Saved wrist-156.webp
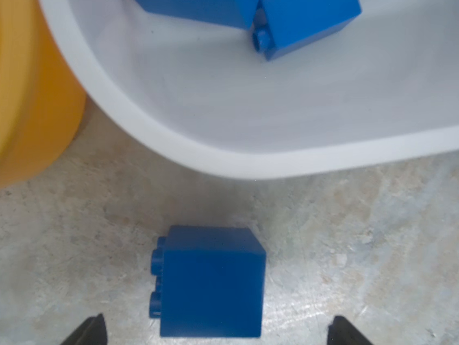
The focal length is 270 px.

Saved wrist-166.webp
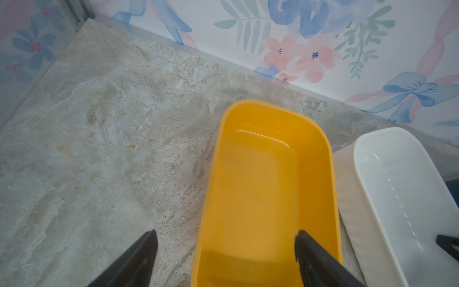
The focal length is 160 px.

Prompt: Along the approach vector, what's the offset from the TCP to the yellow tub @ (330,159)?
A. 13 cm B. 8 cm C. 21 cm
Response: A. 13 cm

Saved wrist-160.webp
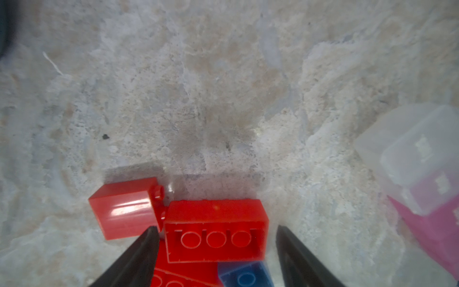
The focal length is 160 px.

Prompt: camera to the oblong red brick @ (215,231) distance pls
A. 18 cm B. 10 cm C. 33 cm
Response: B. 10 cm

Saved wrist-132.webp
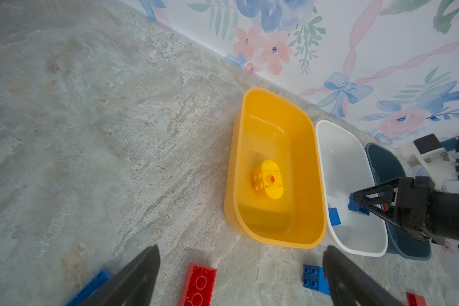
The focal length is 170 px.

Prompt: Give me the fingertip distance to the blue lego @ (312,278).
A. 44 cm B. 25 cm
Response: B. 25 cm

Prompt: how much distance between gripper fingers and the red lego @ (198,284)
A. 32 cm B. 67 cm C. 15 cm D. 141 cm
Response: C. 15 cm

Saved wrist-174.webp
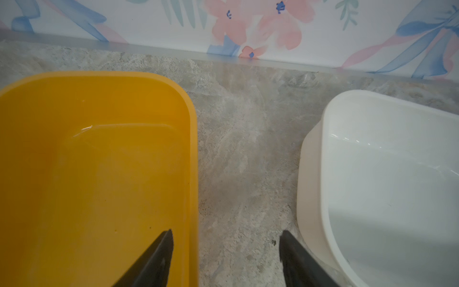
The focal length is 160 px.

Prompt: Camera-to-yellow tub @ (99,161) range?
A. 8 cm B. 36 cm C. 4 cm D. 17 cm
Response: D. 17 cm

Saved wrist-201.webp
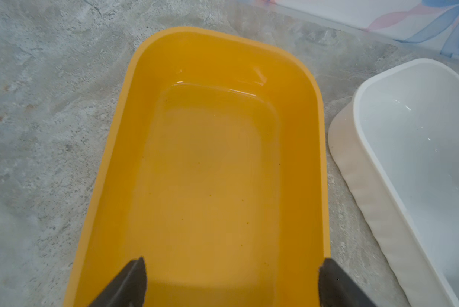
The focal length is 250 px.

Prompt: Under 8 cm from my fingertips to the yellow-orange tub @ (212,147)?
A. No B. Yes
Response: A. No

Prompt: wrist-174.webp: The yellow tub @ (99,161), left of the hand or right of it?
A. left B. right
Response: A. left

